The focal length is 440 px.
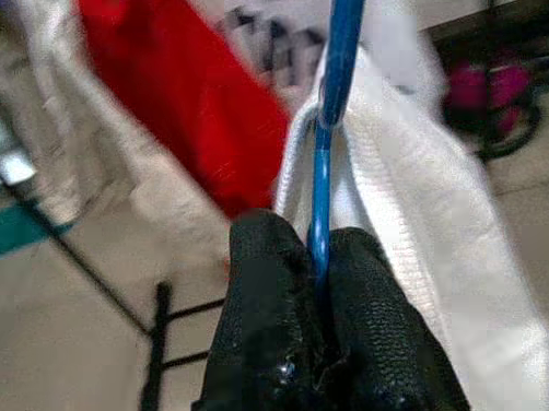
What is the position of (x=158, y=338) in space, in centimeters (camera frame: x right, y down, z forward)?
(-29.7, 34.1, 113.1)

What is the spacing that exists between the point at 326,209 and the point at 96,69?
610 mm

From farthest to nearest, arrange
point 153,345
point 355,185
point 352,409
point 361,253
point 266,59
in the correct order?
point 153,345, point 266,59, point 355,185, point 361,253, point 352,409

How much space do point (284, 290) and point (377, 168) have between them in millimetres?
55

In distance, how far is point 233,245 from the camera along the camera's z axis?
0.087 metres

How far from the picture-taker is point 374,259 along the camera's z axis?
0.082 metres

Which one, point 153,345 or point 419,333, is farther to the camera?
point 153,345

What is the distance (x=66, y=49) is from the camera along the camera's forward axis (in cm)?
59.1

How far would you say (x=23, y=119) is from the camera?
2.303ft

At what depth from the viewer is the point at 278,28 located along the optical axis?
2.062 feet

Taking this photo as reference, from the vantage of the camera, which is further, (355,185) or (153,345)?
(153,345)

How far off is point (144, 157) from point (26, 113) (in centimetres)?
22.5

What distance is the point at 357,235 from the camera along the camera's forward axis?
0.293ft

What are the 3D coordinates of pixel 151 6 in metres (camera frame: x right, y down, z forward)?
(-0.146, -0.237, 0.524)

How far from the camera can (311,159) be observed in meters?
0.106

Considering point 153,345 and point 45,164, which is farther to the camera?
point 153,345

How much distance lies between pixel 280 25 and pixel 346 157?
0.568 meters

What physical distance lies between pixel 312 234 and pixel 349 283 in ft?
0.063

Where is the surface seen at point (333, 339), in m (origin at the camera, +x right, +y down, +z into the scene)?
(0.009, 0.020, 0.067)

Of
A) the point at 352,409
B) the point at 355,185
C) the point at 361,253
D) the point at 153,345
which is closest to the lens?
the point at 352,409

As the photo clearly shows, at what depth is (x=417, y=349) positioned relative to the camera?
61mm

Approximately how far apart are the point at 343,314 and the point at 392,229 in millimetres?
45

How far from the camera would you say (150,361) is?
108.0cm
